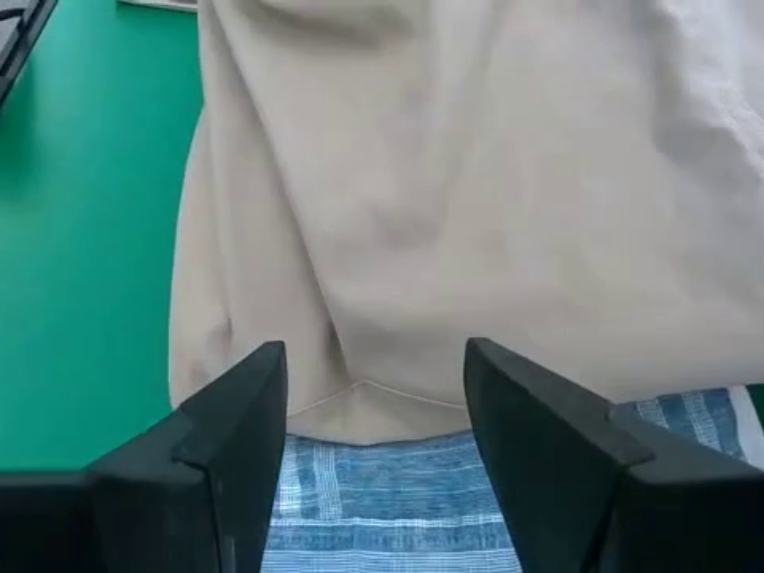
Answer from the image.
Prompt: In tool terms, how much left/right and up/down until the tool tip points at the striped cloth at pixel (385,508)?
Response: right by 13 millimetres, then down by 91 millimetres

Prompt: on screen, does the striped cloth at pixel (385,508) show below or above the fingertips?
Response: below

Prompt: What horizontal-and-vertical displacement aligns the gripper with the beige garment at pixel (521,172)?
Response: right by 64 millimetres, then up by 27 millimetres

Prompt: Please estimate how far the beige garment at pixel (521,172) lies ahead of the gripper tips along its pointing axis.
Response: ~103 millimetres

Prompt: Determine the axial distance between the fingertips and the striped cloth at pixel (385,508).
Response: ~58 millimetres

